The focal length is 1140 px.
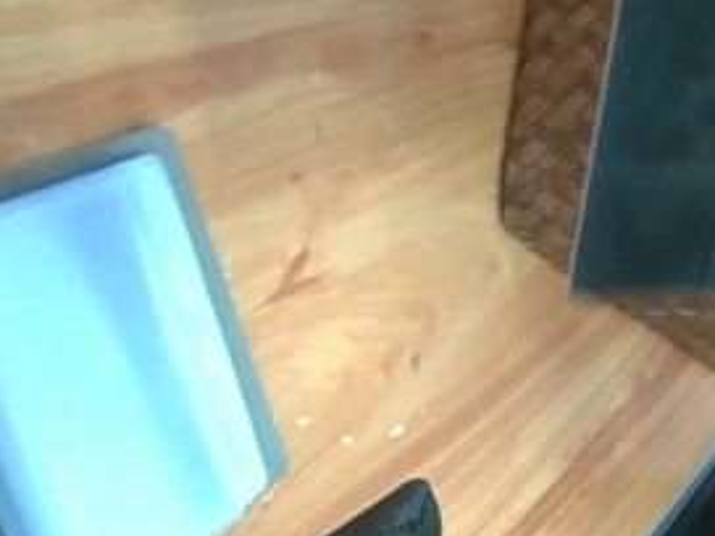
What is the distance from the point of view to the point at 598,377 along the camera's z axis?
1.680 ft

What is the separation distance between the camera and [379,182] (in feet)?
1.306

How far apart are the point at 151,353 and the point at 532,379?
0.206 m

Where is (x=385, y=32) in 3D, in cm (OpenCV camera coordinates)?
(1.1, -8.0, 40.3)

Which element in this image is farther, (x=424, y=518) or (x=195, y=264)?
(x=195, y=264)

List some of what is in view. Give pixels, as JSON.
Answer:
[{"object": "holder", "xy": [684, 306]}]

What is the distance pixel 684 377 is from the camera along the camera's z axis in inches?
23.13

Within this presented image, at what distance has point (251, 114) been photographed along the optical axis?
354 millimetres

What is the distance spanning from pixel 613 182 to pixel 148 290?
0.124 meters

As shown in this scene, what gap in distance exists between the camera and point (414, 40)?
1.362 ft

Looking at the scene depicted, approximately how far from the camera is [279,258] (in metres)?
0.360

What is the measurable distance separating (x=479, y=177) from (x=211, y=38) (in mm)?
134

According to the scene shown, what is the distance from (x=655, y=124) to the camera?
237 millimetres

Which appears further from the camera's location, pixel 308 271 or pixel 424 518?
pixel 308 271

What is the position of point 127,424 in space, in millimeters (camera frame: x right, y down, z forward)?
(-53, 38, 296)

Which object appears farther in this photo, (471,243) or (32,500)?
(471,243)

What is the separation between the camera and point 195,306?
12.46 inches

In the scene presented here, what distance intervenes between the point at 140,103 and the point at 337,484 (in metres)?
0.132
